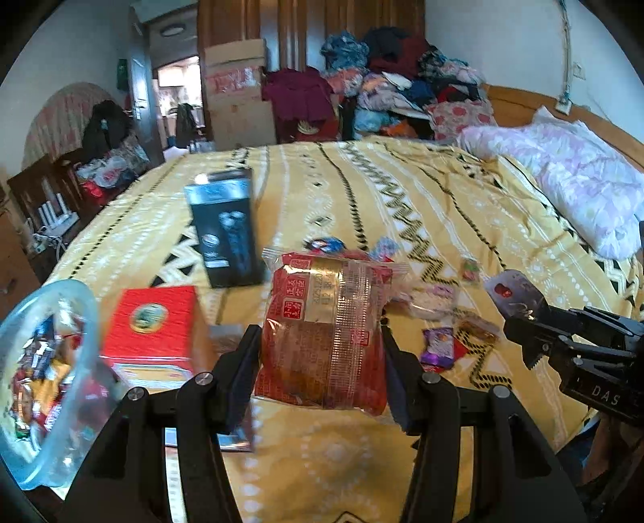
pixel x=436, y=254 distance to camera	48.6 centimetres
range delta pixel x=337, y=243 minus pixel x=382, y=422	22.8 centimetres
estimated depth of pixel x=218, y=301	37.6 centimetres
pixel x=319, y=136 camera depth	152.8 centimetres
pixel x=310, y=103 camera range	134.1 centimetres
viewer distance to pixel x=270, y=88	132.7 centimetres
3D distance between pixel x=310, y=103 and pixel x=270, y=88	31.7 centimetres
